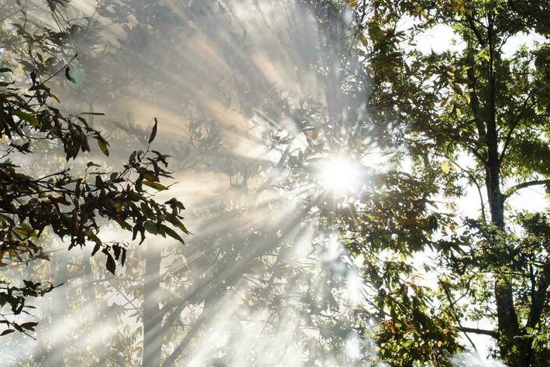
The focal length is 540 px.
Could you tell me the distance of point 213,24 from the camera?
8778mm

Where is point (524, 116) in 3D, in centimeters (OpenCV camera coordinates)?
(465, -134, 1094)

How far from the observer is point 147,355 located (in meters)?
11.3

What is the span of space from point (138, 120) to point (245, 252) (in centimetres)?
364

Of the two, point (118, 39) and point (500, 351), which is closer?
point (118, 39)

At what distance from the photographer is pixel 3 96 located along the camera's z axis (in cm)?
237

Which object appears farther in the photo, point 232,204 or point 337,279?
point 232,204

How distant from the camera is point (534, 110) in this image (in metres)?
11.0

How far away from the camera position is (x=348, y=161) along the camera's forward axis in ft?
28.6

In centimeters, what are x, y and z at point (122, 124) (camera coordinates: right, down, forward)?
(-265, -103, 903)

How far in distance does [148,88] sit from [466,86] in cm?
631

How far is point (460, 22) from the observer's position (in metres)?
10.5

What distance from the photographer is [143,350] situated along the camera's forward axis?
1149 centimetres

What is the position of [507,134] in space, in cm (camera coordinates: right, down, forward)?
(449, -104, 1138)

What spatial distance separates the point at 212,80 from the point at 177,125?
1.18m

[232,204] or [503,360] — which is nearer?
[503,360]

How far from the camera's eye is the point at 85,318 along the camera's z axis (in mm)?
16563

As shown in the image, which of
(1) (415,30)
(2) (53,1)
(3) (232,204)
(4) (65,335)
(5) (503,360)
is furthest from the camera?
(4) (65,335)

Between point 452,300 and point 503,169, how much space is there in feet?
12.3

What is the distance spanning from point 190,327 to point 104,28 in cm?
808

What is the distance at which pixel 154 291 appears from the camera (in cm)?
1173

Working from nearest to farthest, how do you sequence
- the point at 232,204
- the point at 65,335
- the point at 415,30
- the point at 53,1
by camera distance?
the point at 53,1 → the point at 415,30 → the point at 232,204 → the point at 65,335

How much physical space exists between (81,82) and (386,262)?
16.0 feet
